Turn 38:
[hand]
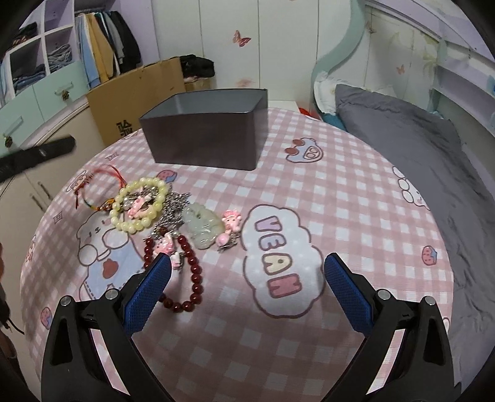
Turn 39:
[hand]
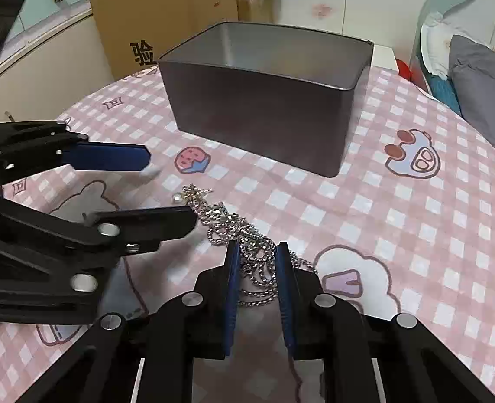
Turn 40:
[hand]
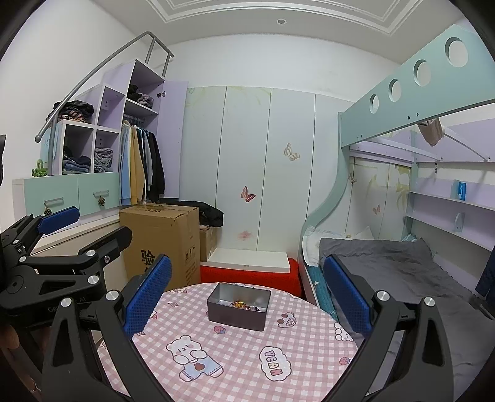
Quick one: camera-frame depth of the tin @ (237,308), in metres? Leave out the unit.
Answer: 0.38
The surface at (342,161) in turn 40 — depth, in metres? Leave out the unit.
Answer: 1.43
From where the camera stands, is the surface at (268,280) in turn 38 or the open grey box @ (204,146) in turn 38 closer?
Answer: surface at (268,280) in turn 38
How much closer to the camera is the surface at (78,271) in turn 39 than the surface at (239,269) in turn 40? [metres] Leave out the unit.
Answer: 1.29
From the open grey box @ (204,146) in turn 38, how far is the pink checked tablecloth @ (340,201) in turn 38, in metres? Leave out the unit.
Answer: 0.15
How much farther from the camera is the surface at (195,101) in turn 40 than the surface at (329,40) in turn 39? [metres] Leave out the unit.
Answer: 1.35
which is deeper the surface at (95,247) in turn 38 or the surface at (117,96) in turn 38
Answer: surface at (117,96) in turn 38
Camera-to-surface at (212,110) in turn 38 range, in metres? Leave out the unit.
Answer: 0.17
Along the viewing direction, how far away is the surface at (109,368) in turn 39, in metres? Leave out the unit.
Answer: 0.05
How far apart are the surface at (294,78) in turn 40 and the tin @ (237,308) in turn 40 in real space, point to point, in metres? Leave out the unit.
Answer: 1.75
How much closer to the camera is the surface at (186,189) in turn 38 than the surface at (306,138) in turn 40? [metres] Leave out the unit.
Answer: 1.28
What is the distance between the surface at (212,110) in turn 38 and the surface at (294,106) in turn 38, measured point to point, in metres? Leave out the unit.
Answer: 1.17
